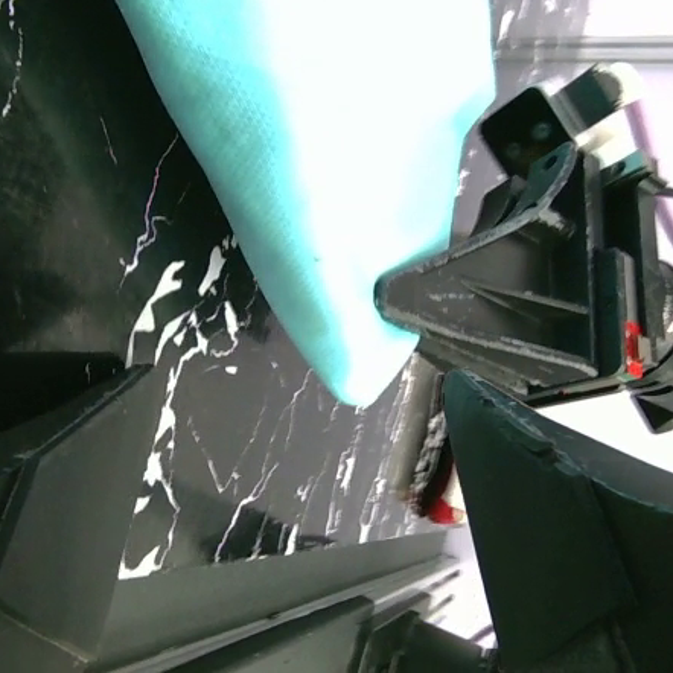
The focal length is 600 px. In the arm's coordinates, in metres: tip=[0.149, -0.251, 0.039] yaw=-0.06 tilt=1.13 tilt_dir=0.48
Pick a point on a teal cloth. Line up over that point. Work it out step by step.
Teal cloth: pixel (323, 75)
Going straight down, the gripper lands at: (181, 357)
Error right in the picture: about 0.015 m
Error up in the picture: about 0.074 m
Picture right, in the arm's axes = (cos(yaw), sin(yaw)) = (cos(-0.06), sin(-0.06)) = (0.998, -0.060)
Picture up, in the arm's axes = (-sin(yaw), cos(yaw)) = (0.060, 0.998)
Move = error right * picture right + error up * picture up = 0.015 * (0.998, -0.060) + 0.074 * (0.060, 0.998) = (0.019, 0.073) m
Target = tip + move = (0.149, -0.251) + (0.019, 0.073) = (0.168, -0.178) m
Distance to move = sqrt(0.019^2 + 0.073^2) = 0.075 m
Lined up already (within 0.02 m)? 0.075 >= 0.02, so no
